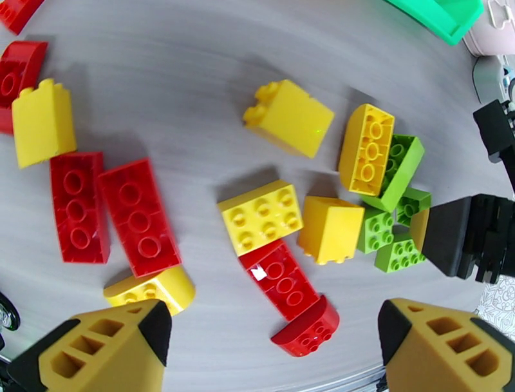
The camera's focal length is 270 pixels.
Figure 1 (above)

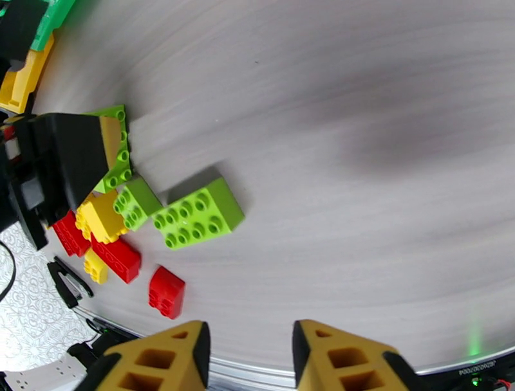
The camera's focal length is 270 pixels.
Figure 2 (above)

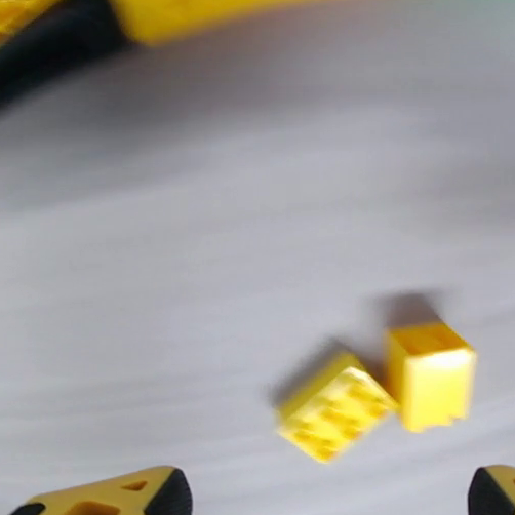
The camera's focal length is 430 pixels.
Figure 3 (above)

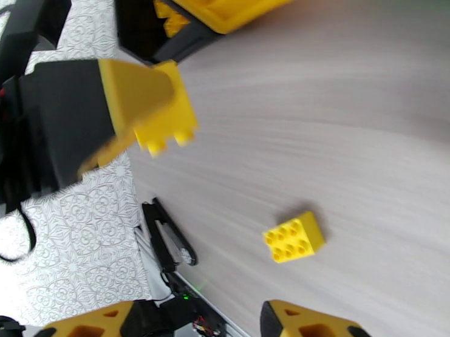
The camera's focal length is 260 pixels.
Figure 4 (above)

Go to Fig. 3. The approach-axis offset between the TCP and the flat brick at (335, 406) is 8.7 cm.
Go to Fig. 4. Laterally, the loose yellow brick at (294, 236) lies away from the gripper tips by 7.0 cm to the right.
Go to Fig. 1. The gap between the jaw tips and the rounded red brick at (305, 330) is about 13.5 cm.
